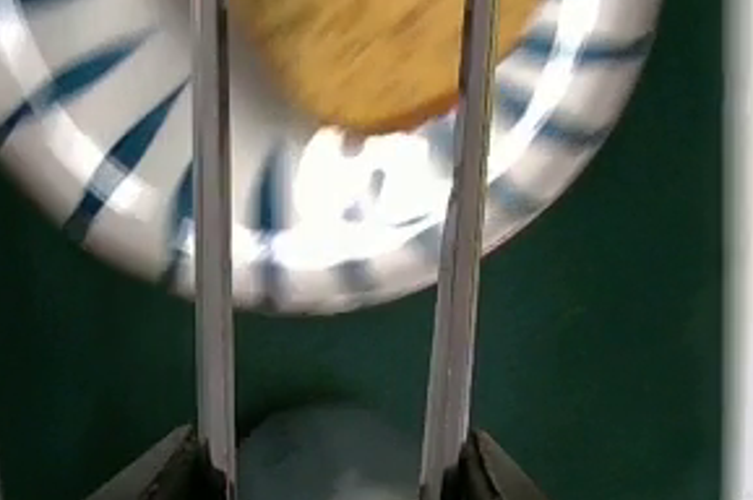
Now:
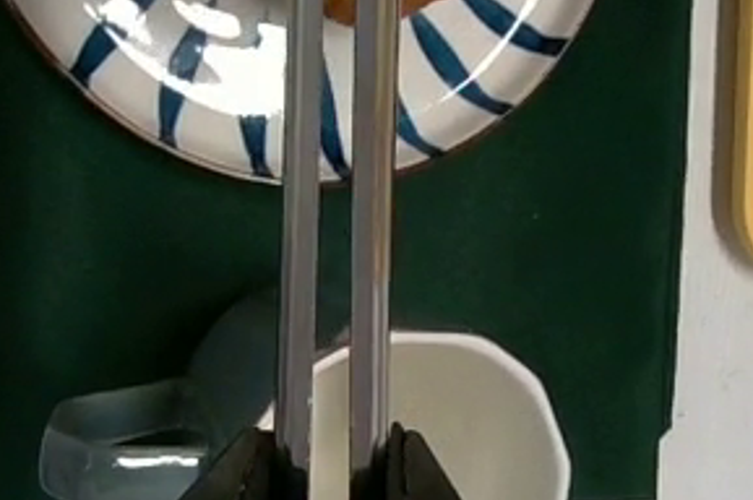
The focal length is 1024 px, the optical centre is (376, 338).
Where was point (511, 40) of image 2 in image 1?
[536, 136]
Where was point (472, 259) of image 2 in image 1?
[503, 361]
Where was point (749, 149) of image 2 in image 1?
out of view
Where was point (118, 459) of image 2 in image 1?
out of view
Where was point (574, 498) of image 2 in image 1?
out of view
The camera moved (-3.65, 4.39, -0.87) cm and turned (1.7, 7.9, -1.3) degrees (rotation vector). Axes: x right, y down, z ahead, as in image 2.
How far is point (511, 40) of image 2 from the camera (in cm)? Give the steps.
Match in image 1: (536, 136)
Lens distortion: small
Without the rotation = (536, 136) rotated by (-1.7, -7.9, 1.3) degrees = (397, 172)
Parallax in y = 172 - 40 = 132 px
Pixels from centre = 172 - 338 = -166 px
Depth = (focal length * move down - pixels from centre * move ahead) / parallax = (1024 * 4.39 - (-166) * (-0.87)) / 132 = (4495.36 - 144.42) / 132 = 4350.94 / 132 = 33.0 cm
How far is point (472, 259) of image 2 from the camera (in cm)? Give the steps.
Match in image 1: (503, 361)
Lens distortion: small
Without the rotation = (503, 361) rotated by (-1.7, -7.9, 1.3) degrees = (360, 392)
Parallax in y = 392 - 259 = 133 px
Pixels from centre = 392 - 338 = 54 px
Depth = (focal length * move down - pixels from centre * move ahead) / parallax = (1024 * 4.39 - 54 * (-0.87)) / 133 = (4495.36 - (-46.98)) / 133 = 4542.34 / 133 = 34.2 cm
